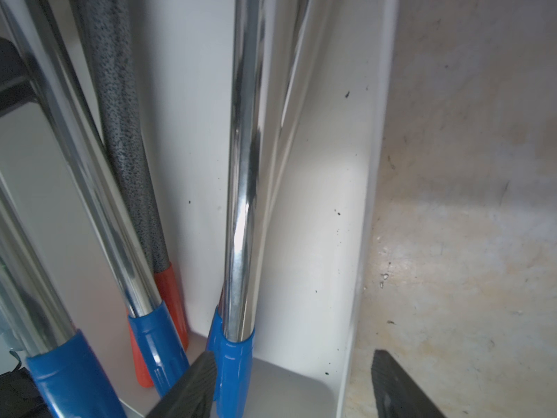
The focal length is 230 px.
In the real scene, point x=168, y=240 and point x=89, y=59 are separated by 0.14 m, point to point.
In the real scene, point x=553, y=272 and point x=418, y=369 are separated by 0.11 m, point to point.
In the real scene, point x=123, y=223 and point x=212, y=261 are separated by 0.07 m, point to point.
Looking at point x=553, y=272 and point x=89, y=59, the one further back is point x=89, y=59.
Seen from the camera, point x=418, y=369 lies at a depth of 0.17 m.
